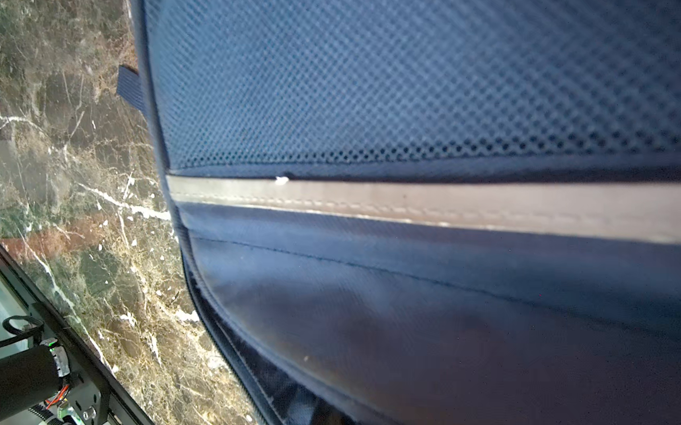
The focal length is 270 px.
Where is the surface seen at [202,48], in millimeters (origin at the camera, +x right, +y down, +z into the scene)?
(-38, -42, 75)

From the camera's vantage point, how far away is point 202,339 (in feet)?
0.759

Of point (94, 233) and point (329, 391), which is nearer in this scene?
point (329, 391)

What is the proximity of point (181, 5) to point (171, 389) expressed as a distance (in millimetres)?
307

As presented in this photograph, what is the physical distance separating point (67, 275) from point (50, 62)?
23.9cm

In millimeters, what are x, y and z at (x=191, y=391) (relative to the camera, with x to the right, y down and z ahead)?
(-137, 155, 245)

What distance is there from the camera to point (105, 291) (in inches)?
12.03

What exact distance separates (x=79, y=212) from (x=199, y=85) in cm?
35.6

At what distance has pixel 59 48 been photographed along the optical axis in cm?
30.9

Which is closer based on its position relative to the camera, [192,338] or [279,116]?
[279,116]

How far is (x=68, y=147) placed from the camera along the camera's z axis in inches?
12.54

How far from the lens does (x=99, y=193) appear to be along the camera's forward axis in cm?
29.4

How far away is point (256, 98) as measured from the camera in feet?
0.230

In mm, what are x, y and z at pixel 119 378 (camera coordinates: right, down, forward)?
(-253, 178, 306)

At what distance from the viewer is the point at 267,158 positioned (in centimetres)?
7.3

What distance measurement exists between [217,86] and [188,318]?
22.8 centimetres

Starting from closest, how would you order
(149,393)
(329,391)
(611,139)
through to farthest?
(611,139) → (329,391) → (149,393)

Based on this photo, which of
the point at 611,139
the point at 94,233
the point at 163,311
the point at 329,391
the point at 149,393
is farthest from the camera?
the point at 94,233

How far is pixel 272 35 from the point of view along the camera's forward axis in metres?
0.065

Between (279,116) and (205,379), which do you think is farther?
(205,379)

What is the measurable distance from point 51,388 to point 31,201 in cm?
23.3

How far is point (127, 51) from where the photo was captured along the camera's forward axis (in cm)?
25.2

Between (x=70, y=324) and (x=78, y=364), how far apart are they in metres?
0.056
